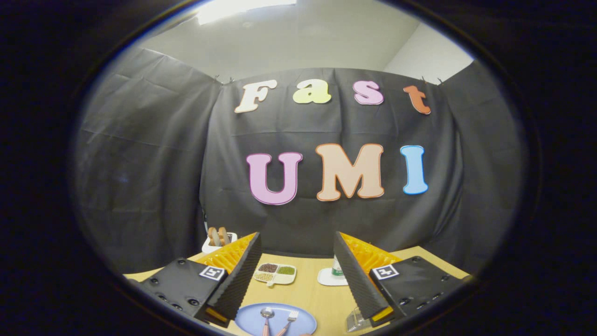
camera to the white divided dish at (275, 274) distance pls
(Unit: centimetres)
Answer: 46.7
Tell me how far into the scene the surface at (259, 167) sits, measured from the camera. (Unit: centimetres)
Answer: 80.2
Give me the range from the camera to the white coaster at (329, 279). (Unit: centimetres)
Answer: 44.7
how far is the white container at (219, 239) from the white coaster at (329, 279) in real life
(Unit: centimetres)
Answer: 46.0
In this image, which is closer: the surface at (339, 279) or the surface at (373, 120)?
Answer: surface at (339, 279)
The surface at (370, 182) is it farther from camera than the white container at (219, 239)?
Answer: Yep
